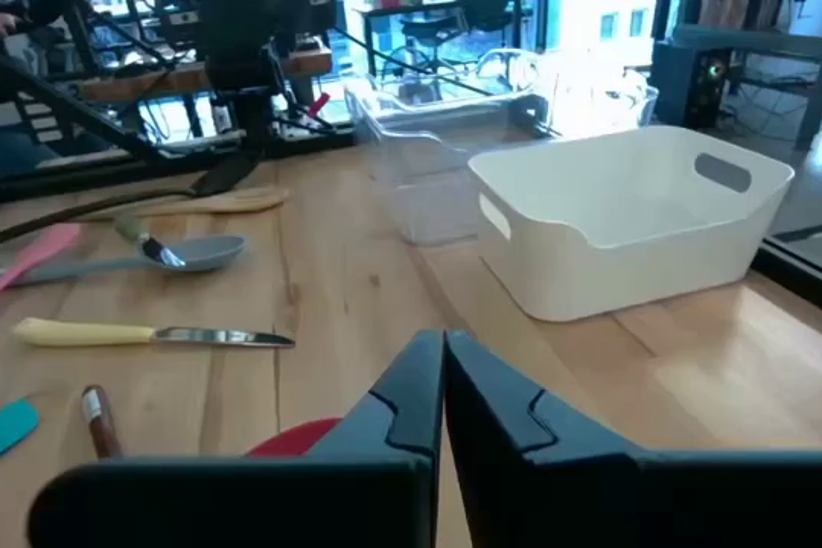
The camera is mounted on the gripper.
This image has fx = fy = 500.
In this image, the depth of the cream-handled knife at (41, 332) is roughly 362 millimeters.
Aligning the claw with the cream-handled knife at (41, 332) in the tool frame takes 277 millimeters to the left and 115 millimeters down.
